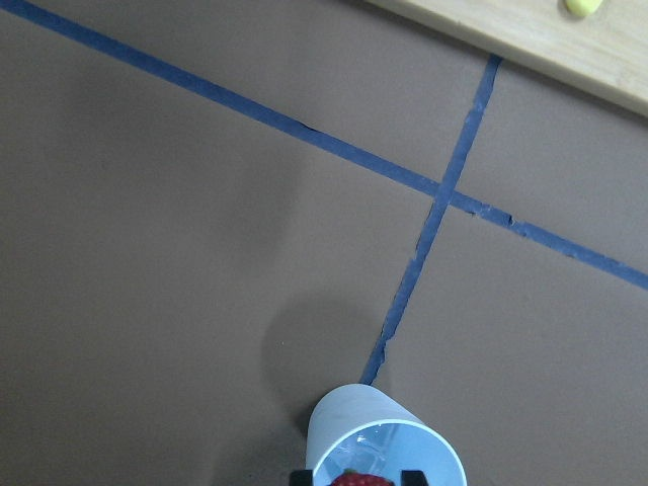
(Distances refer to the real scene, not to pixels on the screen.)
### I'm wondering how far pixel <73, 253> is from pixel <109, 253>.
0.8 inches

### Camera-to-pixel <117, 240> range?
11.0 inches

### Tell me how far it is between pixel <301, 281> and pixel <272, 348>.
1.8 inches

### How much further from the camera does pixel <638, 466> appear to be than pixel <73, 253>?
2.0 inches

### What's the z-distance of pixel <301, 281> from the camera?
11.6 inches

